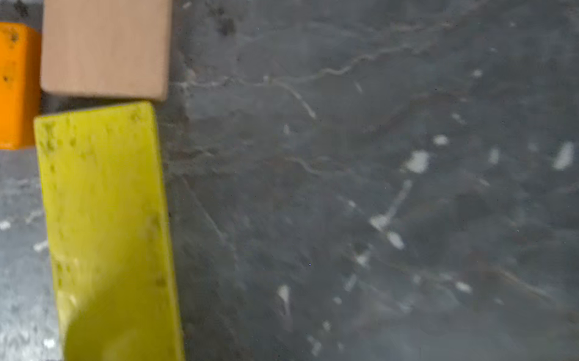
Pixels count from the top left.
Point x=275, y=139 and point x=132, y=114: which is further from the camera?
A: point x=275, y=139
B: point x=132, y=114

A

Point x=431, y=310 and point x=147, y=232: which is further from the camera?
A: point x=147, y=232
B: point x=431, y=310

B

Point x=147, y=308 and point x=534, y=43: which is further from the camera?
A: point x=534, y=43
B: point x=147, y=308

A

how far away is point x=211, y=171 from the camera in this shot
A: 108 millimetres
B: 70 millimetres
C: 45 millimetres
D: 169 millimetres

A

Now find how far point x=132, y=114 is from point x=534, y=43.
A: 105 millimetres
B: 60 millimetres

A

